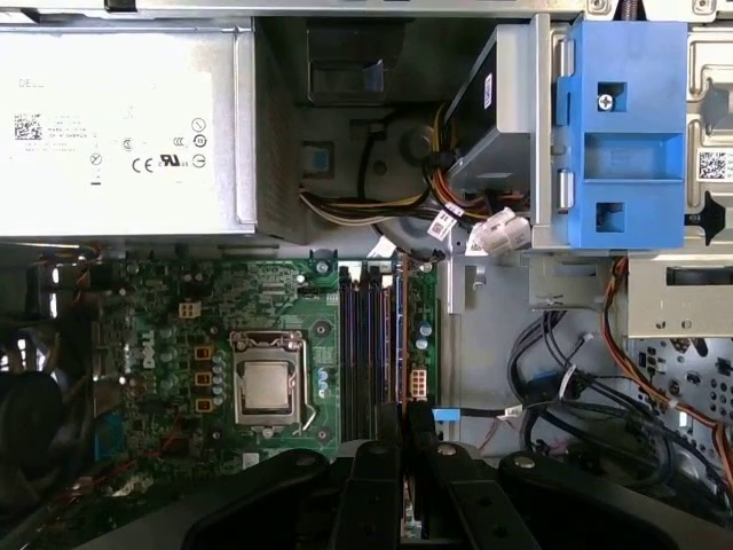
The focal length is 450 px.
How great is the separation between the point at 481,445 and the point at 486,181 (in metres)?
0.195

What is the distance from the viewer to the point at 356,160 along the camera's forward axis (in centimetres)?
32.3

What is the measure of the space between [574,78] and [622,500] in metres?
0.143

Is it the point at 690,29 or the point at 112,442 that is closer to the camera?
the point at 690,29

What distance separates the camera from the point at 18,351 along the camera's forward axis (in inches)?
8.32

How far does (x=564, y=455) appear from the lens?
0.322m

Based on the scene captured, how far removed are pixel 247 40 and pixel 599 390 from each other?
293mm

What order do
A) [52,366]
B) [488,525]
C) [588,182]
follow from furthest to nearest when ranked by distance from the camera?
[52,366] → [588,182] → [488,525]

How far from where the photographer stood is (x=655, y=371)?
310mm

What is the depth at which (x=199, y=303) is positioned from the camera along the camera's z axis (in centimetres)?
31.4

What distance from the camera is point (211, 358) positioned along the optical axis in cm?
31.5

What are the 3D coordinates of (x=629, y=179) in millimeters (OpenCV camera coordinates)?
(95, -36, 162)

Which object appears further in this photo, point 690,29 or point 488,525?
point 690,29

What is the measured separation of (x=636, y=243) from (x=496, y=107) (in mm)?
72

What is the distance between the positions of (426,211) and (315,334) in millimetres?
115

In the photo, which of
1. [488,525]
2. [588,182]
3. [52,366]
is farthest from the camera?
[52,366]

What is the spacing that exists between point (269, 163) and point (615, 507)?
0.174m

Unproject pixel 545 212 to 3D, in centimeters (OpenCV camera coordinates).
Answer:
(6.6, -2.5, 16.7)

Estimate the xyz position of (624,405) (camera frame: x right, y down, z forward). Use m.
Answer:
(0.170, 0.082, 0.296)

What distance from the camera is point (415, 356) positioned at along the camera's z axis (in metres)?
0.319

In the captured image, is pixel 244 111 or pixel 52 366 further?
pixel 52 366

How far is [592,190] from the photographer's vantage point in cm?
16.3

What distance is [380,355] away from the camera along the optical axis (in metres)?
0.312
